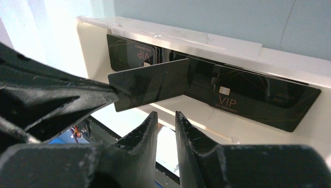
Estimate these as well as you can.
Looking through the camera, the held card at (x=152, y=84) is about 18.4 cm away.
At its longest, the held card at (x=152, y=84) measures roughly 7.9 cm.
